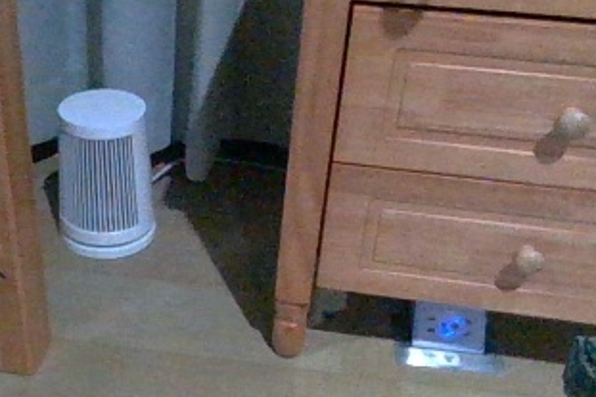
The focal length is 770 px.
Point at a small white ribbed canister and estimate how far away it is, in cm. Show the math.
Pixel: (106, 217)
Edges: (105, 89), (107, 257)
Size in pixels = √((107 − 105)² + (257 − 89)²) = 168 px
True size ≈ 21.0 cm
Distance from the camera = focal length × true size ÷ size in pixels = 770 × 21.0 ÷ 168 = 96.2 cm
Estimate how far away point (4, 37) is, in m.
0.61
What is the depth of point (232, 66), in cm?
98.0
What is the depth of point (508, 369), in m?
0.81
